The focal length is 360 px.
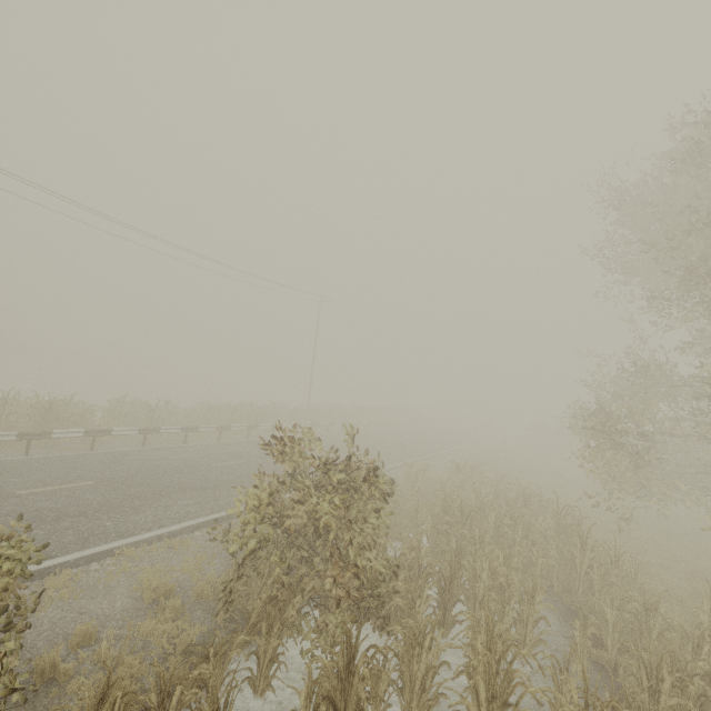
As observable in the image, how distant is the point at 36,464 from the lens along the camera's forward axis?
1134cm

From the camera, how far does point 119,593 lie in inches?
258

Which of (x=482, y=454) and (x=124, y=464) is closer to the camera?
(x=124, y=464)

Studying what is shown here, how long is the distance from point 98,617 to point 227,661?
271 centimetres

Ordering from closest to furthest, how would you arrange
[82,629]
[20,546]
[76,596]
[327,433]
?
1. [20,546]
2. [82,629]
3. [76,596]
4. [327,433]

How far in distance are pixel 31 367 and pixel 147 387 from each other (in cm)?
1372

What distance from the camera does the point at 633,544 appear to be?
1285 centimetres

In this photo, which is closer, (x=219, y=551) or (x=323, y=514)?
(x=323, y=514)

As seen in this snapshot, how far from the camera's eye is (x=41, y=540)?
7410mm

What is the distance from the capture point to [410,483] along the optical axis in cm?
1457

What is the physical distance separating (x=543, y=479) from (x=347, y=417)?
16.6 meters

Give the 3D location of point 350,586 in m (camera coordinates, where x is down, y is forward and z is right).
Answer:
(3.97, 6.12, -0.09)

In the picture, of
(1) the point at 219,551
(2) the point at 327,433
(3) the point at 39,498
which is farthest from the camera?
(2) the point at 327,433

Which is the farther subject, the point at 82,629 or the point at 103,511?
the point at 103,511

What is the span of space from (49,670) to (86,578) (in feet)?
7.68

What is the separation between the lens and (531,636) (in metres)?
6.94

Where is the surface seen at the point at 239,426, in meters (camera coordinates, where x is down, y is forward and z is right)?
(3.95, 19.91, -6.50)

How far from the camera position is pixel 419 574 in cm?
777

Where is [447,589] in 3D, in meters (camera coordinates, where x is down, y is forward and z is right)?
(4.86, 7.38, 1.90)

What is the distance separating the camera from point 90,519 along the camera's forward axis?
28.0 feet

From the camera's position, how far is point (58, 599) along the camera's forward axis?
6.13 metres
